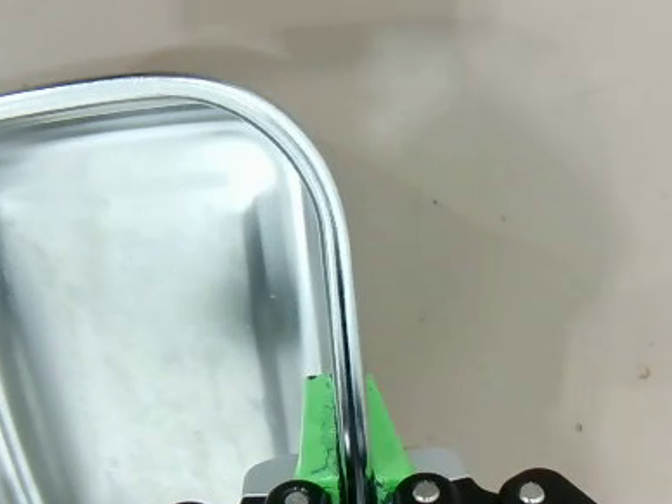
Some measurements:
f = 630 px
<question>Which is farther out, pixel (534, 70) or pixel (135, 475)?
A: pixel (534, 70) B: pixel (135, 475)</question>
<answer>B: pixel (135, 475)</answer>
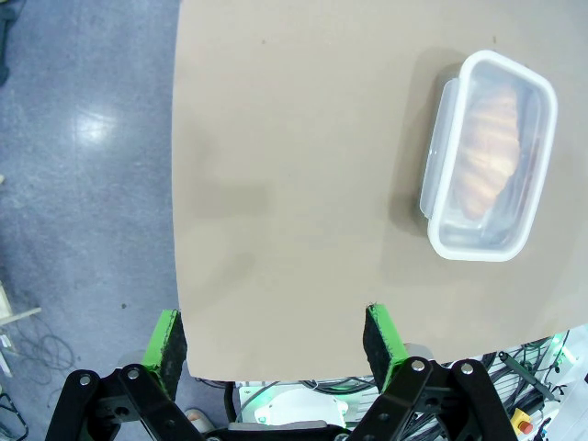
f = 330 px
<question>Which is farther out, pixel (312, 377) or pixel (297, 122)?
A: pixel (312, 377) B: pixel (297, 122)</question>
<answer>A: pixel (312, 377)</answer>
